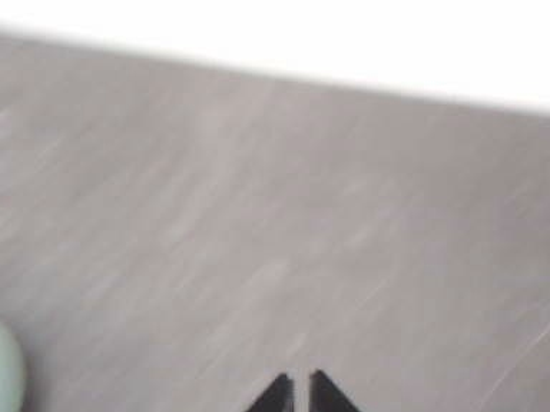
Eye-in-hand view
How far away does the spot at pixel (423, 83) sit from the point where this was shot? about 76.7 centimeters
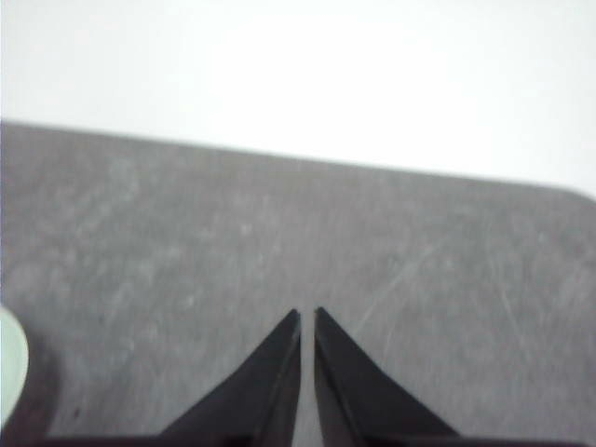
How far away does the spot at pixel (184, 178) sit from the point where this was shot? about 57.9 centimeters
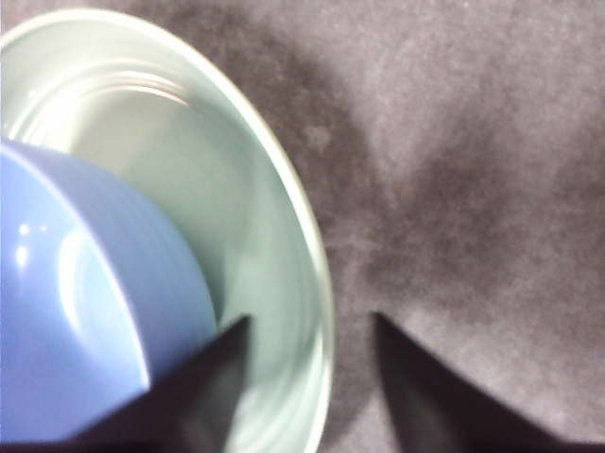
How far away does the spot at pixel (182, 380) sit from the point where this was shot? about 8.5 centimeters
